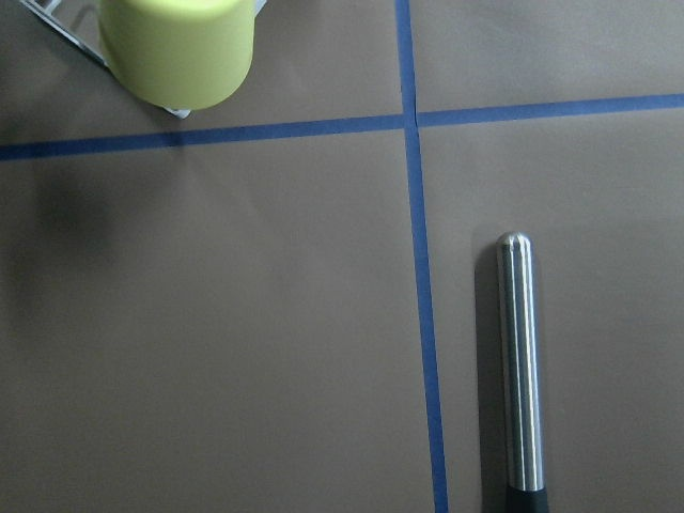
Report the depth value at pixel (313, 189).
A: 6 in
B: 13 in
B
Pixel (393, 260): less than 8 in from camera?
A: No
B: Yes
A
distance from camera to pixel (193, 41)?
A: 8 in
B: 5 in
A
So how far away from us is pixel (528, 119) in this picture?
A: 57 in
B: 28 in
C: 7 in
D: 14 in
D
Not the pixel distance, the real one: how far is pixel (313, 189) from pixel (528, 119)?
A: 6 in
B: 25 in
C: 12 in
A
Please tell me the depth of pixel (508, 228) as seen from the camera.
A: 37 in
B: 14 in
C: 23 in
B
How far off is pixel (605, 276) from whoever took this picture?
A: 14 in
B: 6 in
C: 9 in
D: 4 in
A
